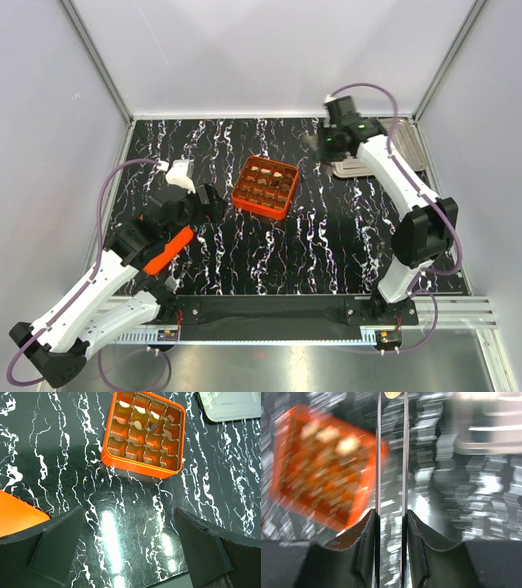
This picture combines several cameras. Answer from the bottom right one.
Aligning the TCP with the box at (322,466) requires a shift to the left.
The forward distance from the fingertips along the gripper's pointing direction to the box at (322,466) is 18.0 cm.
